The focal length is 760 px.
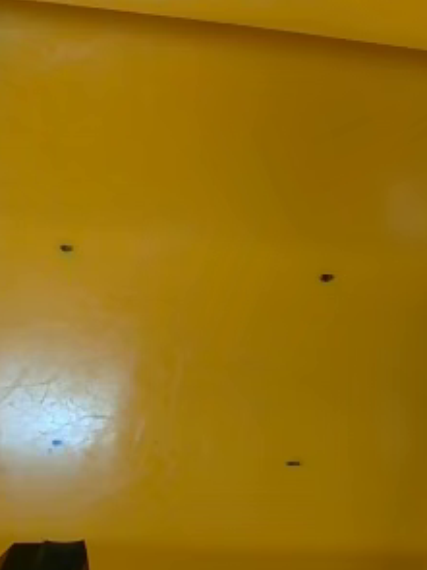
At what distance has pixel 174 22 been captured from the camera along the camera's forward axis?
9.34 inches

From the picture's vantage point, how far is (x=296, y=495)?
1.077 feet

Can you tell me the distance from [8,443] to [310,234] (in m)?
0.14

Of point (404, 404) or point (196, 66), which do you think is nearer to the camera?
point (196, 66)

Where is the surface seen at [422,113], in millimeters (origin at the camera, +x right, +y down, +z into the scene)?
(71, -59, 252)

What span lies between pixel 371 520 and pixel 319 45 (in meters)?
0.21

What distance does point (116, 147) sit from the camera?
0.26m

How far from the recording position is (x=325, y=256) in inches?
10.88

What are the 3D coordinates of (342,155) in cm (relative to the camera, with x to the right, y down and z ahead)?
(4.5, -4.5, 25.9)

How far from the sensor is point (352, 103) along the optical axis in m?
0.25

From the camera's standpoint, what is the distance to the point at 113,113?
9.86 inches

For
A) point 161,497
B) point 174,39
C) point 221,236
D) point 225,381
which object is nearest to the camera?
point 174,39

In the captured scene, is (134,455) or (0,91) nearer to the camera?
(0,91)

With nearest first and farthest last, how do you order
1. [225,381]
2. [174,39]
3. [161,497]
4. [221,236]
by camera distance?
[174,39]
[221,236]
[225,381]
[161,497]

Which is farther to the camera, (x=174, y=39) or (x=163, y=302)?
(x=163, y=302)

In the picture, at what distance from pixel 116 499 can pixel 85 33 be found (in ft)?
0.62

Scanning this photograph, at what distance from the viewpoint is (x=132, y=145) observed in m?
0.26

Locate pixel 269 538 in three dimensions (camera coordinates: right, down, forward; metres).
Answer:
(0.025, 0.108, 0.339)

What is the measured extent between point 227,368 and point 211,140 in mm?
91

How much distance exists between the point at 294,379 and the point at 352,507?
0.234 ft

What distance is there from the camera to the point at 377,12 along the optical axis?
176 millimetres

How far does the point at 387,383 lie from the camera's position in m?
0.30

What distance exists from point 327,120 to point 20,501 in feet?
0.65
